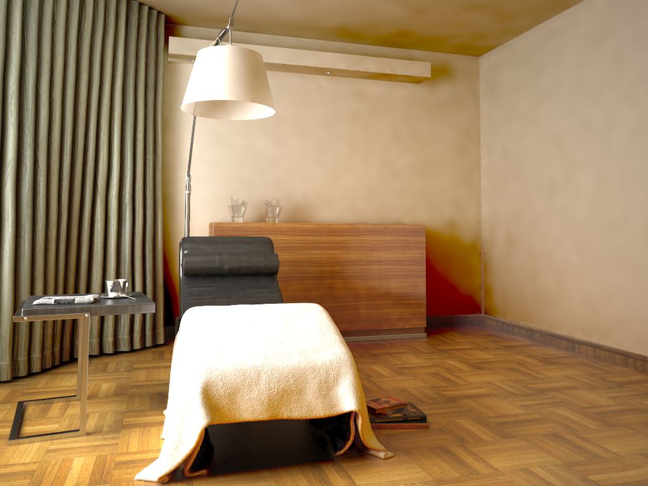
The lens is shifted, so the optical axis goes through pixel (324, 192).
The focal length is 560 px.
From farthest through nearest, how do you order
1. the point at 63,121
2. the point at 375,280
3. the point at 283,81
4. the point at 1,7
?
the point at 283,81 > the point at 375,280 > the point at 63,121 > the point at 1,7

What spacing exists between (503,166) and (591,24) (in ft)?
4.49

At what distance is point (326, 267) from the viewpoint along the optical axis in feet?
13.9

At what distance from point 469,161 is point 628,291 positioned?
6.37ft

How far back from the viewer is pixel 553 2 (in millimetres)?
3989

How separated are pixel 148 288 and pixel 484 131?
320 cm

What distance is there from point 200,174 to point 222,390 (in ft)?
8.98

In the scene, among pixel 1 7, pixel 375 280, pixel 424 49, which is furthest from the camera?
pixel 424 49

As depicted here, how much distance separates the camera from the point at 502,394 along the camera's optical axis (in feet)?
9.47

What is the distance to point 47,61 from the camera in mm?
3335

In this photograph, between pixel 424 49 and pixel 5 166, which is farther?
pixel 424 49

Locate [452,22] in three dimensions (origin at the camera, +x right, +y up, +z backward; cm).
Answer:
(101, 133, -437)

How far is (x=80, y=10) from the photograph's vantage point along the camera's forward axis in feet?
11.9

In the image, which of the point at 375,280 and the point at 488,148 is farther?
the point at 488,148

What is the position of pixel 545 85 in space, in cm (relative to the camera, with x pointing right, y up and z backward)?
(171, 83, -432)

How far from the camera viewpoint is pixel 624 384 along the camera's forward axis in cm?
310

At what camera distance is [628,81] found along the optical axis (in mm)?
3554

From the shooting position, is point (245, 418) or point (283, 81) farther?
point (283, 81)

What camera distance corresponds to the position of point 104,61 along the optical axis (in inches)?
148

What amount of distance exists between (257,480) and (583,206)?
3.00 metres

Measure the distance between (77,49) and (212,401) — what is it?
265cm

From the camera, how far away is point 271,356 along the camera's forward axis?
204 cm

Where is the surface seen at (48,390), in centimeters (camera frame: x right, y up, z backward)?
(-144, -103, -292)
